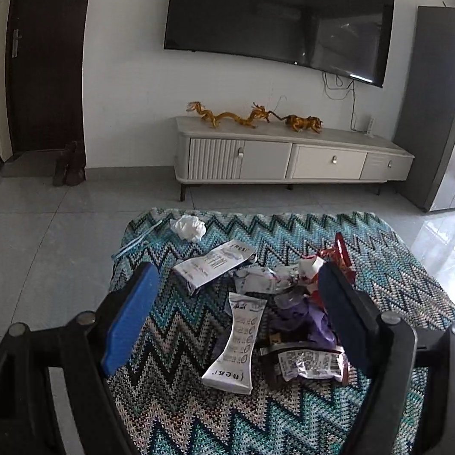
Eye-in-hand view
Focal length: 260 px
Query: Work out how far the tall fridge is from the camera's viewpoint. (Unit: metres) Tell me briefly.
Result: 1.460 metres or so.
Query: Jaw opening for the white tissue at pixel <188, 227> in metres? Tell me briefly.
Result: That'd be about 0.054 metres.
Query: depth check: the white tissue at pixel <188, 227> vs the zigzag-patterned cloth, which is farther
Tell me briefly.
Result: Probably the white tissue.
